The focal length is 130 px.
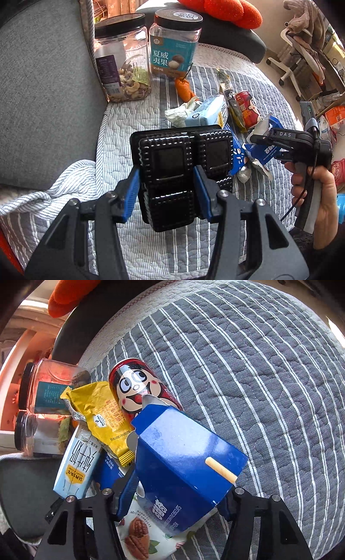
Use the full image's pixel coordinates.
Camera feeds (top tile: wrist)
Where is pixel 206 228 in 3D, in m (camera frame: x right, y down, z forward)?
(0.071, 0.165, 0.187)

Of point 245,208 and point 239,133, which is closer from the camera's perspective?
point 245,208

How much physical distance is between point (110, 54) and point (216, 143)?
0.636ft

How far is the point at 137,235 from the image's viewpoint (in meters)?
0.171

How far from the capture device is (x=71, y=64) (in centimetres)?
10.3

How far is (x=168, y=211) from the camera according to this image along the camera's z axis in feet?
0.355

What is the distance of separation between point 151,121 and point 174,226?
187 millimetres

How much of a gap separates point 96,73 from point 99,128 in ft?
0.319

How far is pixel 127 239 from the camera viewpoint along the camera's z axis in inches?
6.52

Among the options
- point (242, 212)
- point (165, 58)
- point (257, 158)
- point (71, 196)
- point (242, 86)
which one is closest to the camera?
point (242, 212)

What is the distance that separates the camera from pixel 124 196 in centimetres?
7.5

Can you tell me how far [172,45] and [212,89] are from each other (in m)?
0.150

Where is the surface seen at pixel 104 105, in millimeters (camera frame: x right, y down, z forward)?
(-122, -59, 237)

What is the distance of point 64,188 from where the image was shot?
104 millimetres

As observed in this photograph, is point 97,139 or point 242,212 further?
point 97,139

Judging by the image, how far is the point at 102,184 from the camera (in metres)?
0.185

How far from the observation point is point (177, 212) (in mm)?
111
